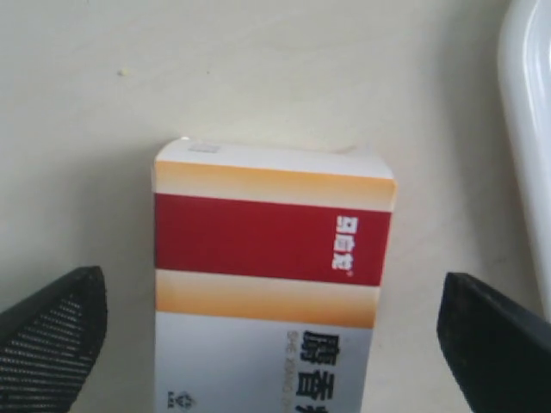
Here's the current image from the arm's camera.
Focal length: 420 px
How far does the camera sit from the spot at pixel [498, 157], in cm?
13.1 centimetres
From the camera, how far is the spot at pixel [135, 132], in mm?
131 millimetres
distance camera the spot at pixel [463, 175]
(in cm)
13.2 centimetres
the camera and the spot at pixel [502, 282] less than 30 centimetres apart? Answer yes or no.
yes
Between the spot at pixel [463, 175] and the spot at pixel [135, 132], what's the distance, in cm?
10.2 centimetres
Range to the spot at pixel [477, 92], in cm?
12.6 centimetres
